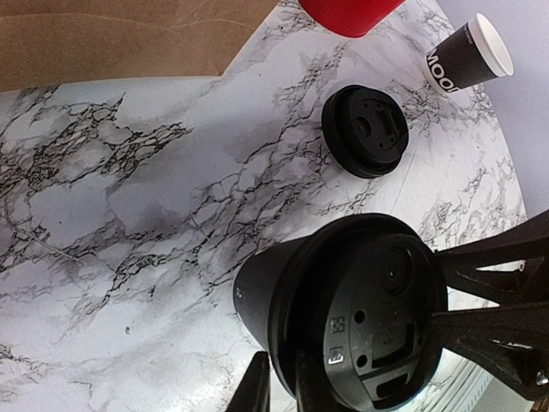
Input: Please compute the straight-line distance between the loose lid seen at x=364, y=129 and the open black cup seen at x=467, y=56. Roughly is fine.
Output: 191mm.
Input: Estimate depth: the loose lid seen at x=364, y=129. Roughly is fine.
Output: 239mm.
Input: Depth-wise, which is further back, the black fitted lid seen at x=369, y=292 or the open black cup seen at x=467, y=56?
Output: The open black cup.
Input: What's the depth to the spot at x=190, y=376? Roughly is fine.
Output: 173mm.
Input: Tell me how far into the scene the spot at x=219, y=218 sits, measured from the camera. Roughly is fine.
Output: 197mm.
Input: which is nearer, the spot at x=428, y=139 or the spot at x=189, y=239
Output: The spot at x=189, y=239.
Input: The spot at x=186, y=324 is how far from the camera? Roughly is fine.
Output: 178mm.
